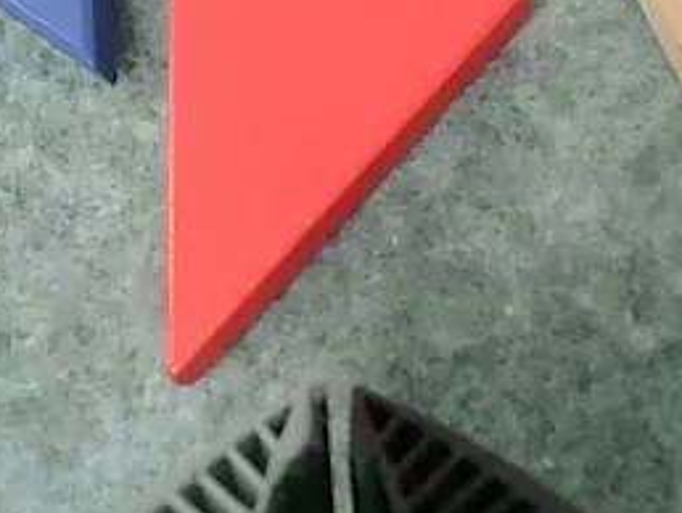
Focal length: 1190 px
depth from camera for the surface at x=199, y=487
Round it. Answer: approx. 11 cm
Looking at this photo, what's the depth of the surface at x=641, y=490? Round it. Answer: approx. 14 cm
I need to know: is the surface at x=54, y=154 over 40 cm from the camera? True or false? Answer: false
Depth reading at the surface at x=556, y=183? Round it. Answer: approx. 15 cm
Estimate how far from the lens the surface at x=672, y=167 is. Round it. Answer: approx. 15 cm
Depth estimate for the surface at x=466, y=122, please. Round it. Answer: approx. 16 cm
